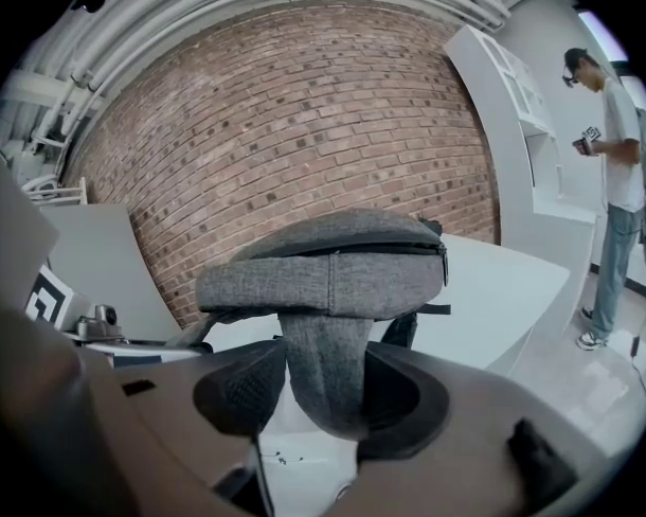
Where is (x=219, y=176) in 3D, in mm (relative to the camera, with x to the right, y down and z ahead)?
(-460, -371, 599)

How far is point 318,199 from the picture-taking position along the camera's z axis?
0.671 m

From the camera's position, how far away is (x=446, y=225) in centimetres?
75.4

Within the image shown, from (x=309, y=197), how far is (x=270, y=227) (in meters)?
0.215

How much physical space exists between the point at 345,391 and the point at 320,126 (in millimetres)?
830

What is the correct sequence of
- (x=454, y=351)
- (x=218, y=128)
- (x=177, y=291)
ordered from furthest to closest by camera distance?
(x=177, y=291)
(x=218, y=128)
(x=454, y=351)

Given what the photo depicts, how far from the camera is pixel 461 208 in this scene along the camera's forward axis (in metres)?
0.737

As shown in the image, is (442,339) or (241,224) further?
(241,224)

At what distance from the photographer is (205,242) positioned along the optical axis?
2.189ft

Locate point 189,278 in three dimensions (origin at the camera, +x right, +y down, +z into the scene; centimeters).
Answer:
(-71.6, 10.1, 70.3)

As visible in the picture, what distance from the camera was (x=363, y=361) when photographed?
0.079 m

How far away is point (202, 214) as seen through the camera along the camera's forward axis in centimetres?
63.3

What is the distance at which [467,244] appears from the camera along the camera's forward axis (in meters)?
0.522

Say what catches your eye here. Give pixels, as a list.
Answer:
- backpack [338, 266]

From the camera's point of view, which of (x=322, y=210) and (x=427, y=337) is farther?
(x=322, y=210)

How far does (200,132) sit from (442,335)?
1151 millimetres

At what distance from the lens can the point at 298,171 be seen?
0.632m

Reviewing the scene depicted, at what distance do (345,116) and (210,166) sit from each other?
652 mm
